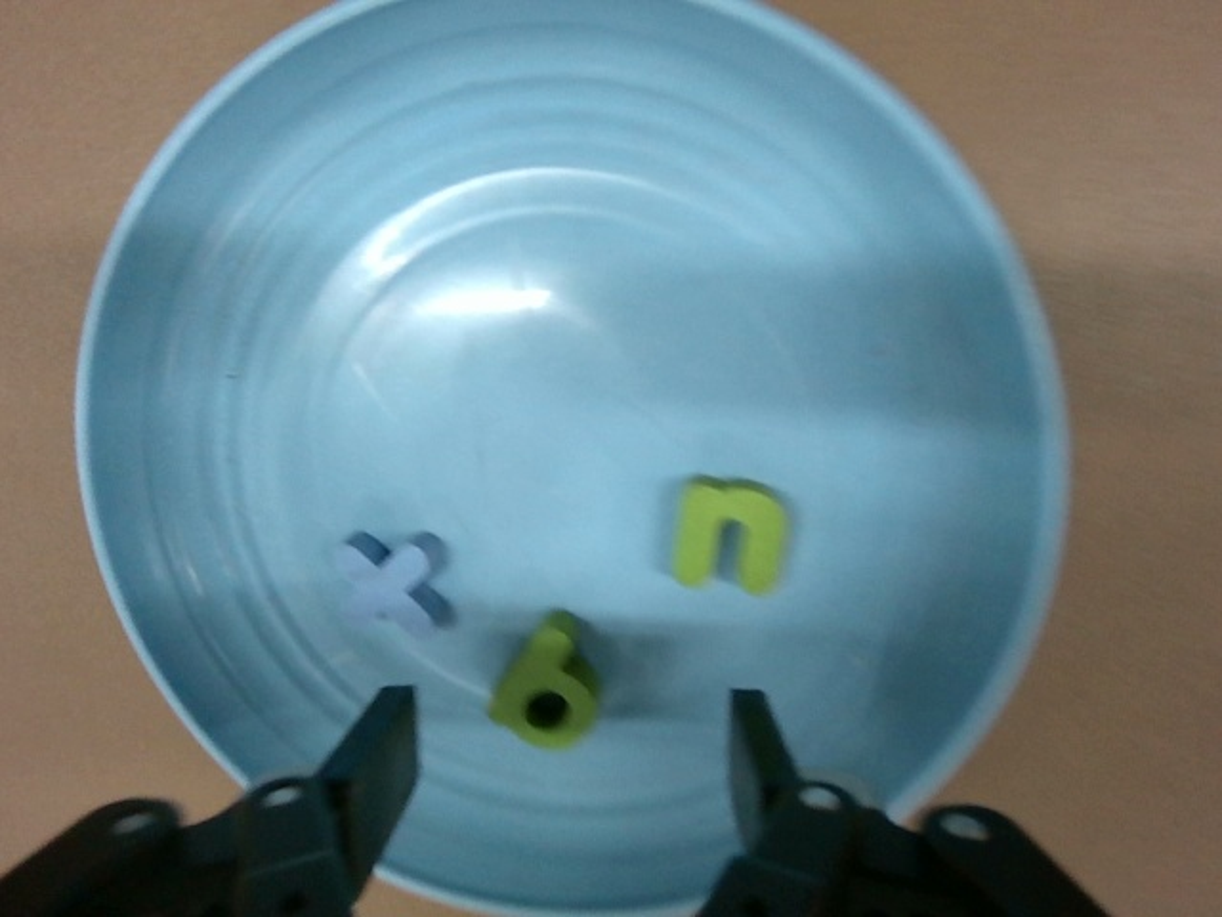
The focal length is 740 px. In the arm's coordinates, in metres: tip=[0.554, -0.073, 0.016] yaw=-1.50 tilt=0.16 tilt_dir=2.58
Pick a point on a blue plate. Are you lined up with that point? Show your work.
Blue plate: pixel (478, 272)
Going straight down, the gripper lands at: (577, 720)
Offset right in the image ≈ -0.019 m
Offset up in the image ≈ 0.104 m
Image right, in the arm's axes = (cos(yaw), sin(yaw)) = (cos(-1.50), sin(-1.50)) = (0.071, -0.997)
Image up, in the arm's axes = (-sin(yaw), cos(yaw)) = (0.997, 0.071)
Move = offset right · image right + offset up · image up = -0.019 · (0.071, -0.997) + 0.104 · (0.997, 0.071) = (0.102, 0.026) m
Goal = tip + move = (0.554, -0.073) + (0.102, 0.026) = (0.656, -0.047) m
Distance to move = √(0.102² + 0.026²) = 0.105 m
Lined up (within 0.02 m)? 0.105 ≥ 0.02, so no
